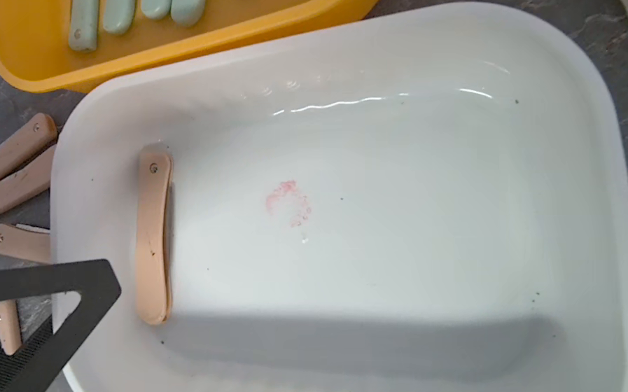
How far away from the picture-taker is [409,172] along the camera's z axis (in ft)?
0.82

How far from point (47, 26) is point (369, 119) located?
220mm

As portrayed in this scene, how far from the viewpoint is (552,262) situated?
23.1 cm

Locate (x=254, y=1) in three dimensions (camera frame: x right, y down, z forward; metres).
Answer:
(-0.036, -0.106, 0.271)

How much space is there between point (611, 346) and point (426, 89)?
0.12 m

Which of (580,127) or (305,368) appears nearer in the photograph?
(580,127)

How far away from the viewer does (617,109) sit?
23.6 centimetres

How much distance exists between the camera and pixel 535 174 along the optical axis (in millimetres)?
234

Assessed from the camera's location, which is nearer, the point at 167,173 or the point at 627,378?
the point at 627,378

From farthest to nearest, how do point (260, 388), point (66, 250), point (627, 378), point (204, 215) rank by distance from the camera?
point (204, 215) > point (260, 388) > point (66, 250) > point (627, 378)

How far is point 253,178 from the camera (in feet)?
0.87

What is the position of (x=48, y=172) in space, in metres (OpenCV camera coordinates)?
(-0.185, -0.015, 0.297)

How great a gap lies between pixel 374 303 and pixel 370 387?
37 millimetres

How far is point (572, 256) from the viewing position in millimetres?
218

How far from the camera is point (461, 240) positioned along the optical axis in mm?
246

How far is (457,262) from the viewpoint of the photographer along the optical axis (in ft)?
0.81

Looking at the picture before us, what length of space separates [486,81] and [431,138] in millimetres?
33
